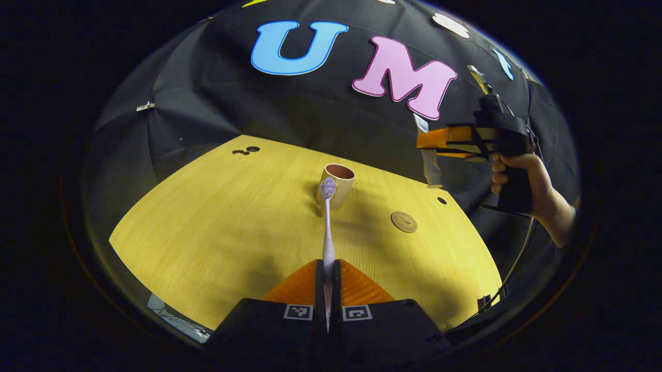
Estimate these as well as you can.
camera to the spot at pixel (x=247, y=218) distance pls
[A] 85.7 centimetres
[B] 50.3 centimetres
[C] 17.3 centimetres
[D] 29.5 centimetres
Answer: [D] 29.5 centimetres
Give me the range from the camera to the spot at pixel (x=309, y=293).
[A] 14.7 centimetres
[B] 8.6 centimetres
Answer: [B] 8.6 centimetres
Compute the depth of the spot at pixel (x=388, y=76) in camera coordinates.
[A] 40.3 centimetres
[B] 67.9 centimetres
Answer: [A] 40.3 centimetres
Please compare the spot at pixel (x=406, y=269) and the spot at pixel (x=214, y=130) and say which is nearer to the camera.
[A] the spot at pixel (x=214, y=130)
[B] the spot at pixel (x=406, y=269)
Answer: [B] the spot at pixel (x=406, y=269)
Which of these two is further from the camera: the spot at pixel (x=449, y=176), the spot at pixel (x=284, y=239)?
[A] the spot at pixel (x=284, y=239)
[B] the spot at pixel (x=449, y=176)
Answer: [B] the spot at pixel (x=449, y=176)
